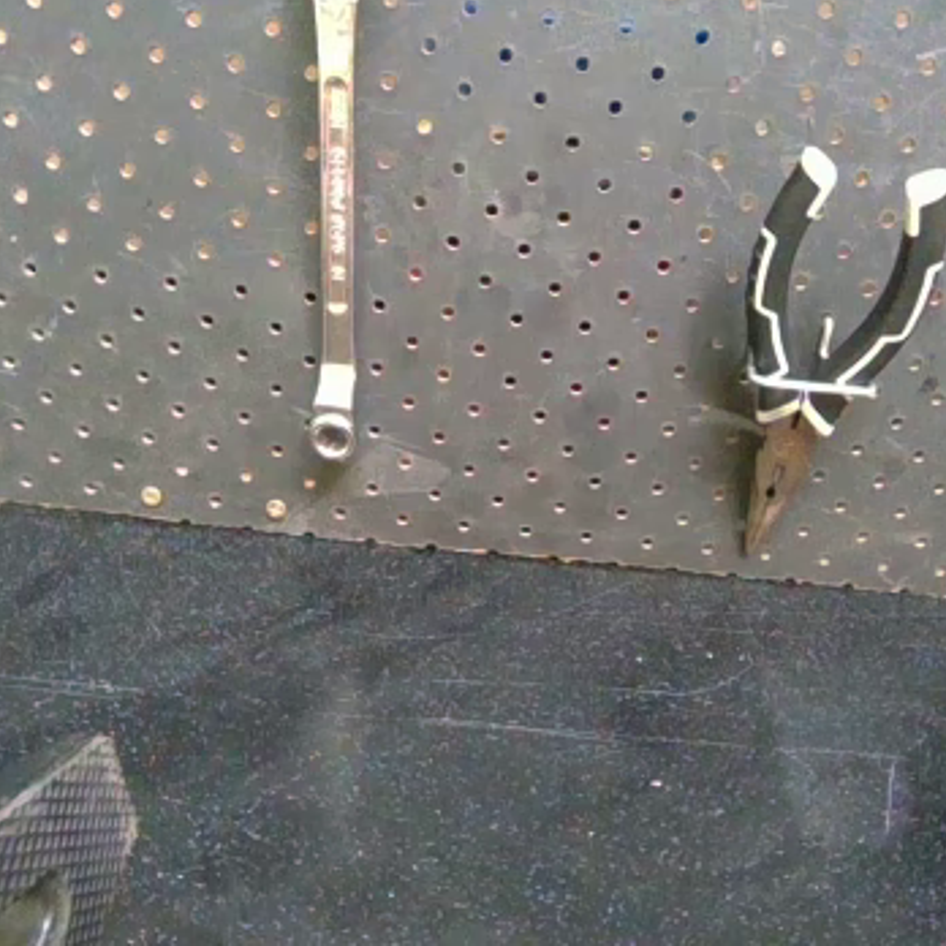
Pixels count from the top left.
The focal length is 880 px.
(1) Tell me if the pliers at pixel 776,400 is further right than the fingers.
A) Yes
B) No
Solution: A) Yes
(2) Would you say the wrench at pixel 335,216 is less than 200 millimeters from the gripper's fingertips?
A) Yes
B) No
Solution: B) No
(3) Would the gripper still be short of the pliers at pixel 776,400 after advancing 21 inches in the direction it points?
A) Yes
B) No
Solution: B) No
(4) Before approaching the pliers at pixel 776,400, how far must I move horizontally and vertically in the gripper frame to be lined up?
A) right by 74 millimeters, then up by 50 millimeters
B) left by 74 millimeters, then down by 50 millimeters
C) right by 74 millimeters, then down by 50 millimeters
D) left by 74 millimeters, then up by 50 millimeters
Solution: C) right by 74 millimeters, then down by 50 millimeters
